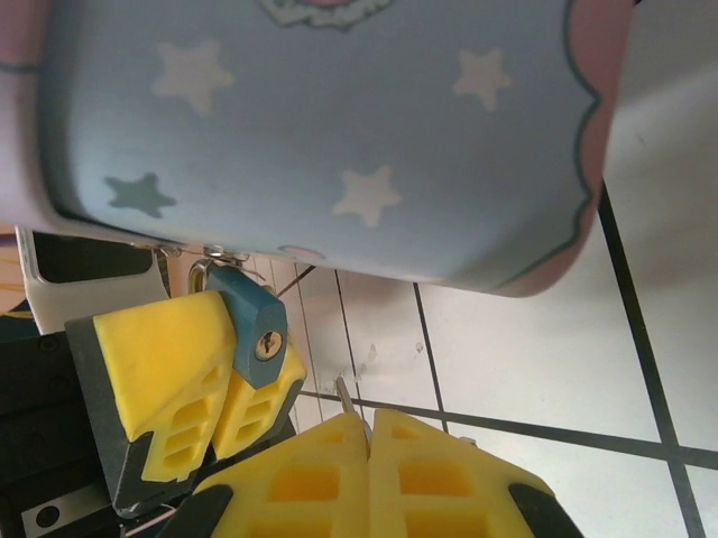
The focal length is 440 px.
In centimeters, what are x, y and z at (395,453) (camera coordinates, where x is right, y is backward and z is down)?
(0.6, -7.2, 2.9)

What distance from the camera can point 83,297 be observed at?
0.568 ft

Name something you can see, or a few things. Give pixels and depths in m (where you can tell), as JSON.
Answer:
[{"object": "pastel cartoon tin", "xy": [325, 123]}, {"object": "blue padlock", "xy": [256, 325], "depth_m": 0.108}, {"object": "key", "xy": [347, 396]}]

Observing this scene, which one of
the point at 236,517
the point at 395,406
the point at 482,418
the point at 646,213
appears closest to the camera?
the point at 236,517

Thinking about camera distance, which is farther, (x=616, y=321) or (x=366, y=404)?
(x=366, y=404)

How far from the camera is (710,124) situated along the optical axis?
0.086 metres

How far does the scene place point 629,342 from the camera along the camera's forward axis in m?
0.106

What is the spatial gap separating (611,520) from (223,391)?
10.9 cm

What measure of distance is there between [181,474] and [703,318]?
14.4 centimetres

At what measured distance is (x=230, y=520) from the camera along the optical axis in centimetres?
5.6

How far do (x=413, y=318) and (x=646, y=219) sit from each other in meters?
0.117

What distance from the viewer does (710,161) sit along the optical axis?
8.6 cm

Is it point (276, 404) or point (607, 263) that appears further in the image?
point (276, 404)

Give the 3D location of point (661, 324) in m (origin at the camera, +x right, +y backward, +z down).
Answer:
(0.068, -0.099, 0.011)

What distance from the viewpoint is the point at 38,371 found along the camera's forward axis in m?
0.144

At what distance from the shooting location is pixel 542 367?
0.439 feet

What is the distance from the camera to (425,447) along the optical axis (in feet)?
0.243

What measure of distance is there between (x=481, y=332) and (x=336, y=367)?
6.97 inches
